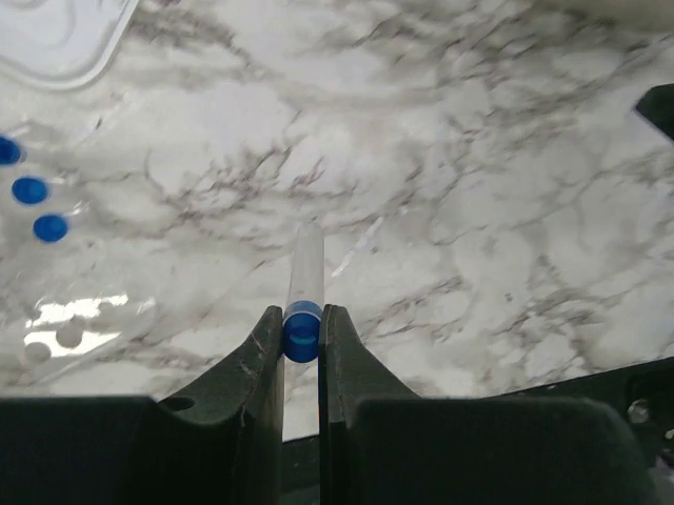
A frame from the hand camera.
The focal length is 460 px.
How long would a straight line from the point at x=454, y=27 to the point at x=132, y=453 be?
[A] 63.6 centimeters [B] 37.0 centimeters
[B] 37.0 centimeters
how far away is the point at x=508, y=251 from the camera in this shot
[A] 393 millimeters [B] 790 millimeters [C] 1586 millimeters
[A] 393 millimeters
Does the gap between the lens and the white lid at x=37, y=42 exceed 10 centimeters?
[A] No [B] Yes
[B] Yes
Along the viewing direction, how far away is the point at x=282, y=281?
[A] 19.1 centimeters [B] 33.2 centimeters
[B] 33.2 centimeters
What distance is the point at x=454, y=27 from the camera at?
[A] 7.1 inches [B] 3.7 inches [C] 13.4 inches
[C] 13.4 inches
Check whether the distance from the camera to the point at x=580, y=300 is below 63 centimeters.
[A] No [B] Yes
[B] Yes
